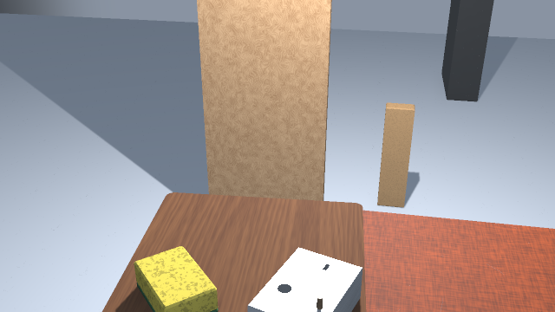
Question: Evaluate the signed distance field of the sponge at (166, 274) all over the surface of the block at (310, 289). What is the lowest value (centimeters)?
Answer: Roughly 4.4 cm

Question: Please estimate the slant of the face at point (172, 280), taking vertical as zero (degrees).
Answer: Roughly 90°

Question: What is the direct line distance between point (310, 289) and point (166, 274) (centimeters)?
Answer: Roughly 15.1 cm

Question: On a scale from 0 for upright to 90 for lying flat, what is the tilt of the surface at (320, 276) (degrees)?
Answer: Roughly 90°

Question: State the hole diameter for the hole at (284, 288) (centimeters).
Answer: Roughly 1.4 cm

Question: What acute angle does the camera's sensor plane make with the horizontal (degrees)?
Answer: Roughly 63°

